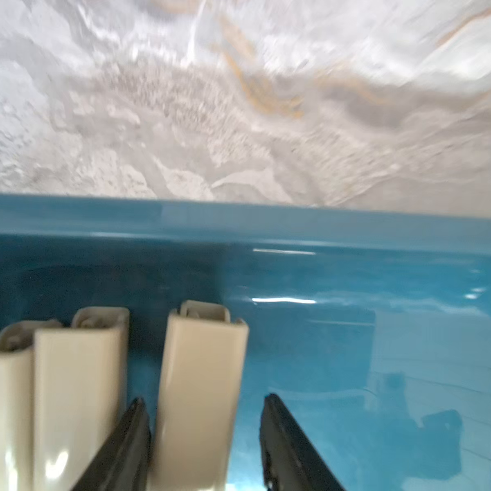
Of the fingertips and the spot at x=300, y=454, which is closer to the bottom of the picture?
the spot at x=300, y=454

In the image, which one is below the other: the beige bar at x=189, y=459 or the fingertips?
the beige bar at x=189, y=459

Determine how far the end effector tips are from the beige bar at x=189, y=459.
1.5 cm

